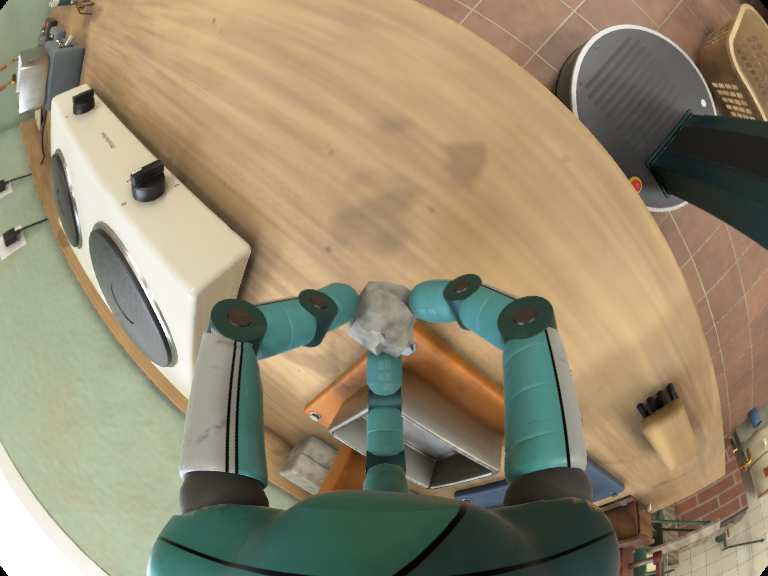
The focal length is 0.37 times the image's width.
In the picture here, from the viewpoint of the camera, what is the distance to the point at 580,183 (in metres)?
0.126

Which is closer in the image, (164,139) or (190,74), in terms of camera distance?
(190,74)

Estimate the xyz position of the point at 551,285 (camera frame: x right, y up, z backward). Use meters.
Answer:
(0.107, 0.002, -0.161)

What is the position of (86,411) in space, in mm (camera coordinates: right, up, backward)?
(-486, -202, -249)

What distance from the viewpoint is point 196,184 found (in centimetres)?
21.3

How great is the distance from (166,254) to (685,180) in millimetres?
860

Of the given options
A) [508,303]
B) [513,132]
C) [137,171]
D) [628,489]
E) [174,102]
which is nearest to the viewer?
[508,303]

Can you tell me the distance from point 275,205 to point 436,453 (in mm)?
283

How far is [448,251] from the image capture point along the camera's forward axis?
0.571 feet

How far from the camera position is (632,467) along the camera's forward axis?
0.721ft

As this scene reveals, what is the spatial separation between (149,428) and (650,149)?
1234mm

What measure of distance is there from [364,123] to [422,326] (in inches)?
5.62

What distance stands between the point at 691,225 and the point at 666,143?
1.739 feet

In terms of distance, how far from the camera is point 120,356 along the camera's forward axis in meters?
0.346

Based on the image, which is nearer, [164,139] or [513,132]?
[513,132]

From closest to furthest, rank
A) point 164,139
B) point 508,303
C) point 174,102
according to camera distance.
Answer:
point 508,303, point 174,102, point 164,139

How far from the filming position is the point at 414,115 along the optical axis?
13.9 centimetres

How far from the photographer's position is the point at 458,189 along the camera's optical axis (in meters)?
0.153

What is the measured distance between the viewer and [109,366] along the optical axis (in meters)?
0.321

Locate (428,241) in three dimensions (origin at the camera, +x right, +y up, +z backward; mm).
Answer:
(28, 29, -175)

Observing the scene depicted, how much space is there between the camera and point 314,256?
0.687 ft

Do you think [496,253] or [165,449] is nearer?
[496,253]

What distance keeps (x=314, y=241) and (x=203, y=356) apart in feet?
0.489
